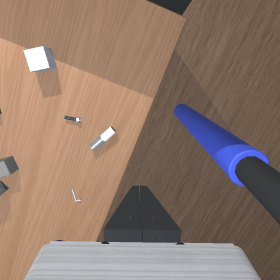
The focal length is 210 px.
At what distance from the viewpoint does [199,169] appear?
1.363 metres

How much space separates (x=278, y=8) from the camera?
1098mm

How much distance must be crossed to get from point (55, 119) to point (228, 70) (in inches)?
41.55

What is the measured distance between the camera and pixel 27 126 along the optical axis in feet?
1.529

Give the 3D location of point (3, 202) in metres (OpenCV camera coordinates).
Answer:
(-0.345, 0.157, 0.523)

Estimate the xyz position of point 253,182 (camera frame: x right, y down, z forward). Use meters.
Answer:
(0.211, 0.079, 0.394)

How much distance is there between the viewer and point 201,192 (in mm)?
1412

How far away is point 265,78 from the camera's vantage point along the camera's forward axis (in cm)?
119.9

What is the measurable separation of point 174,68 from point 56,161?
91.7 cm

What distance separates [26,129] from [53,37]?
0.681 feet

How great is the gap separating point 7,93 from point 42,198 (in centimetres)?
25.9

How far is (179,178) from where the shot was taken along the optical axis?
1383 mm

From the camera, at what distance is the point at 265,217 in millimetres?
1467

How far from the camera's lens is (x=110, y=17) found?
403mm

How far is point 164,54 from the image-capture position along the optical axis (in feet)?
1.386

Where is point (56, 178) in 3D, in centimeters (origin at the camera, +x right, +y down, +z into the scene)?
(-20.1, 9.3, 50.3)
